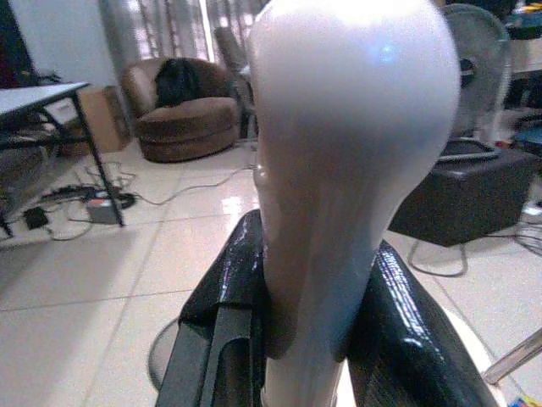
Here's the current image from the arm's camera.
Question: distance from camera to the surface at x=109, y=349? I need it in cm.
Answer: 97.9 centimeters

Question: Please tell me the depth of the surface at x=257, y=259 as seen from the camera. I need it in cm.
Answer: 6.7 centimeters

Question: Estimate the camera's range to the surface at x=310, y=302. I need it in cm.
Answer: 6.2 centimeters

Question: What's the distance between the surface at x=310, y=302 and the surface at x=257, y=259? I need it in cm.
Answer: 1.3 centimeters

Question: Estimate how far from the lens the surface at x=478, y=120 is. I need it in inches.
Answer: 47.1 inches

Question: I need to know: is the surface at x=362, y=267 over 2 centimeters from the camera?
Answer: yep

